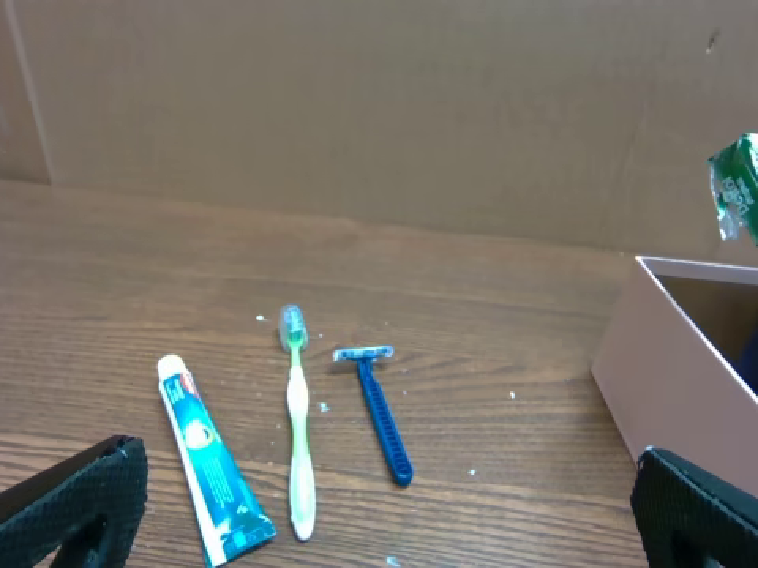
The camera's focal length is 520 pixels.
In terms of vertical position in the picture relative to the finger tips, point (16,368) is further up.
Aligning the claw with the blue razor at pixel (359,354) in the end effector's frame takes 2.0 cm left and 13.5 cm down.
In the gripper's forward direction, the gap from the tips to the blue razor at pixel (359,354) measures 24.0 cm.
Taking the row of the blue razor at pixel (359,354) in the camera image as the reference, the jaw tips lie below it.
